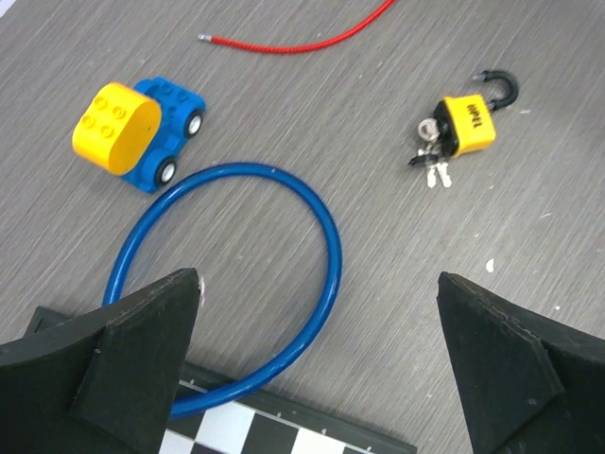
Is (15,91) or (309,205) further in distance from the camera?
(15,91)

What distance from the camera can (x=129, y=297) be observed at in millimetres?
117

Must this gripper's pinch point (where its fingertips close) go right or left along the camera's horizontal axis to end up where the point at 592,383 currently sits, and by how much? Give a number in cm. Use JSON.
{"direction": "right", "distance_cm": 4.1}

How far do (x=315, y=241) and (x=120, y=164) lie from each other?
16.3cm

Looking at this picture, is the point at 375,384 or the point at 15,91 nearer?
the point at 375,384

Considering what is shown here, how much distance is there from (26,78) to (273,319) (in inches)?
12.84

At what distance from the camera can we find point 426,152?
1.158 feet

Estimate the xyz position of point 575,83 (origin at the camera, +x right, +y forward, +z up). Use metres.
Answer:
(0.247, 0.354, 0.130)

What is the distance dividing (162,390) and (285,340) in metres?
0.223

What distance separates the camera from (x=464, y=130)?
1.064 feet

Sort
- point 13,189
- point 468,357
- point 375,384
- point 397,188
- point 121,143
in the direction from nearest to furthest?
point 468,357
point 121,143
point 375,384
point 397,188
point 13,189

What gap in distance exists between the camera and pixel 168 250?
357mm

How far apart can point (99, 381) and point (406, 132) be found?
325 millimetres

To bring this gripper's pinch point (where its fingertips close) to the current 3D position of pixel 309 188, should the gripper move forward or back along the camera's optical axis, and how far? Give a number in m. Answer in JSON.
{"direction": "forward", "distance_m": 0.199}

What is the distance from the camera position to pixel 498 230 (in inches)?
13.27

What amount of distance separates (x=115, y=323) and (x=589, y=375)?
9.4cm

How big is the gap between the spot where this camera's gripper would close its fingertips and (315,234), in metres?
0.200

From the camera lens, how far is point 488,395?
0.102 meters

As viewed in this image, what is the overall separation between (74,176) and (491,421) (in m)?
0.385

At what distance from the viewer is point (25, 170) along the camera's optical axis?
381 mm

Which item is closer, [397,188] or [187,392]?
[187,392]

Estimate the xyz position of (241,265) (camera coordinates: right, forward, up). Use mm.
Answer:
(-51, 350, -32)

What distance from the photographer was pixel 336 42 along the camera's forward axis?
0.378 metres

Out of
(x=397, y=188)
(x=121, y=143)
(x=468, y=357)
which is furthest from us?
(x=397, y=188)

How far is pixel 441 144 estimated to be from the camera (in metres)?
0.342

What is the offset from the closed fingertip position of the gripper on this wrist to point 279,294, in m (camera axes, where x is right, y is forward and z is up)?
(-0.024, 0.194, -0.038)

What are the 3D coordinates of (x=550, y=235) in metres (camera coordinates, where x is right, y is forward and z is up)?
(0.210, 0.333, -0.007)
